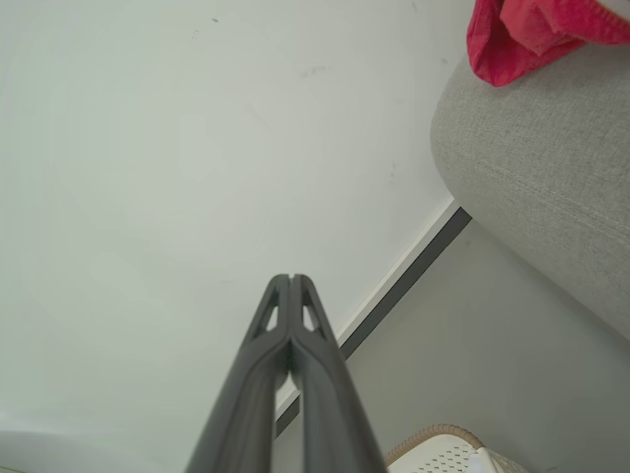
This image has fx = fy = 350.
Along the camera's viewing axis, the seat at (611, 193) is 19.8 centimeters out.
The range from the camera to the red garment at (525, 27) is 21.1 centimeters.
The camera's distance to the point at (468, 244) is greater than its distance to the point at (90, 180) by 12.9 centimeters.
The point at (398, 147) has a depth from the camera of 65.6 centimeters.
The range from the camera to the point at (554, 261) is 26.3 centimeters.
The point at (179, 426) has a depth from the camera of 91.2 centimeters.
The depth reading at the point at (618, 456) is 38.1 centimeters.
